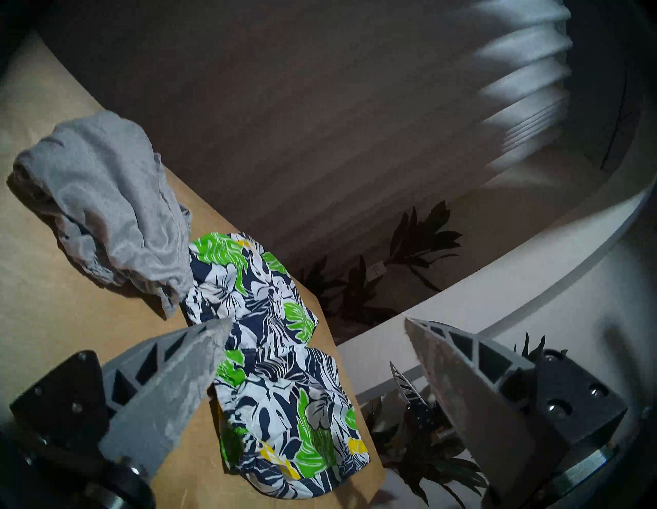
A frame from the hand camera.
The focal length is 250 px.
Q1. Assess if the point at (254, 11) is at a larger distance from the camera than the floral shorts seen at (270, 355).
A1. Yes

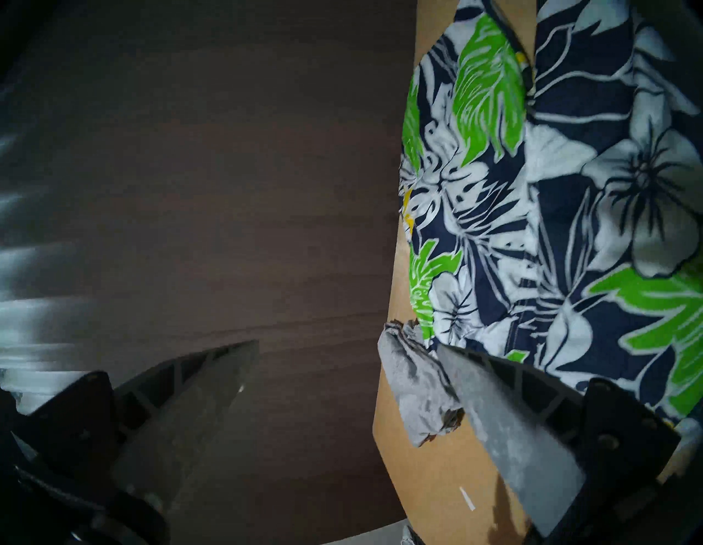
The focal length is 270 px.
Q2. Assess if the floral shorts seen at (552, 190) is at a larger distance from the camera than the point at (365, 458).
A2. No

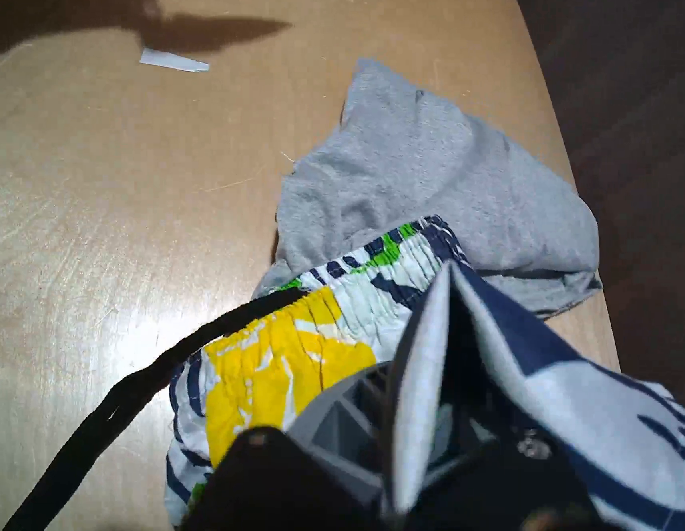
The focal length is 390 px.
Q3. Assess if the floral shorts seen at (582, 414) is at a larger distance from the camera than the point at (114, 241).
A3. No

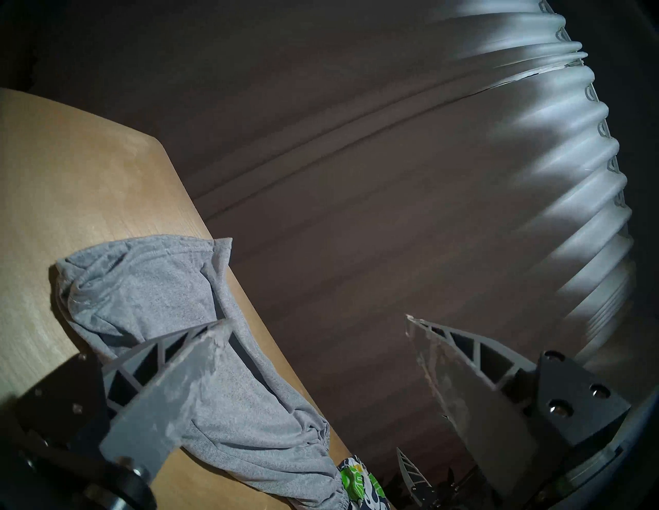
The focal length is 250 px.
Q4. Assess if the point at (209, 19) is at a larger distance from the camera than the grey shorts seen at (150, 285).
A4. Yes

